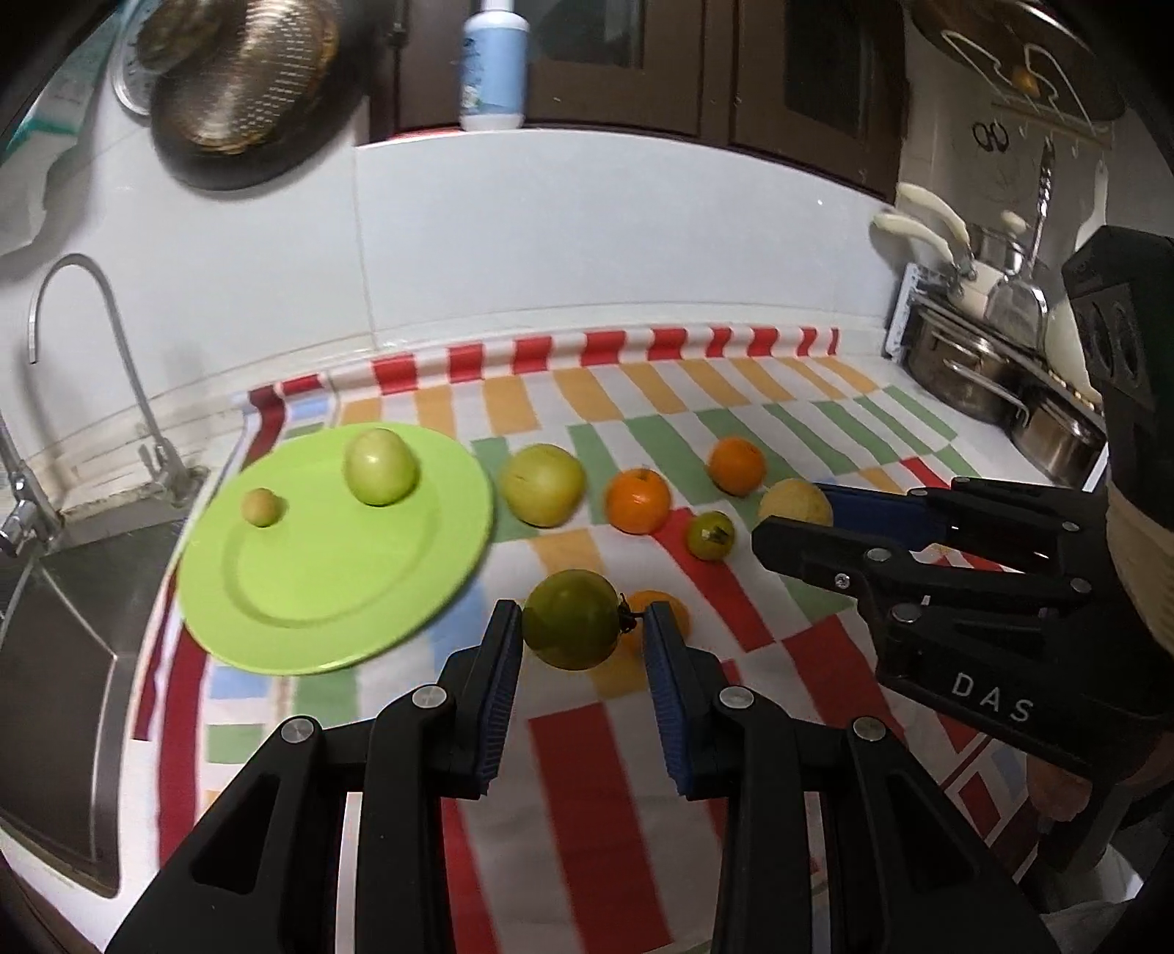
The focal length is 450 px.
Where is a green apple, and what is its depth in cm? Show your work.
Position in the image: (544, 481)
Edge pixels: (509, 460), (575, 509)
Span in the image = √((575 - 509)² + (509 - 460)²) = 82 px
Physical span ≈ 4.8 cm
Depth = focal length × physical span / span in the image = 450 × 4.8 / 82 = 26.3 cm
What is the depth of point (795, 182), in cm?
39.0
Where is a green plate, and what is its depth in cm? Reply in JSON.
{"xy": [315, 591], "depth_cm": 22.4}
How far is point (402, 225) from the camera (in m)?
0.328
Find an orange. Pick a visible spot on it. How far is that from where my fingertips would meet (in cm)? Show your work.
Where the fingertips would meet: pixel (581, 616), depth ≈ 13.1 cm
Orange: pixel (735, 465), depth ≈ 28.9 cm
Forward = object depth - fingertip depth = 28.9 - 13.1 = 15.8 cm
Right of the fingertips ≈ 10.3 cm
Down from the fingertips ≈ -5.7 cm
Distance = √(forward² + right² + down²) = √(15.8² + 10.3² + (-5.7)²) = 19.7 cm
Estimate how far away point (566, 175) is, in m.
0.341
